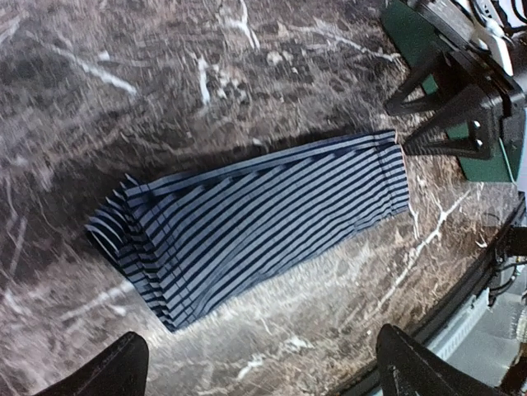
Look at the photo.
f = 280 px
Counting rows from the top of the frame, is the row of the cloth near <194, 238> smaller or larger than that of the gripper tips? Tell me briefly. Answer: The row number is smaller for the cloth near <194, 238>.
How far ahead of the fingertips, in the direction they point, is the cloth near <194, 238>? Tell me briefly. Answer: Something like 8.7 cm.
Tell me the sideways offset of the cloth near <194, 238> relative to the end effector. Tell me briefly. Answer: 4.2 cm to the left or so.
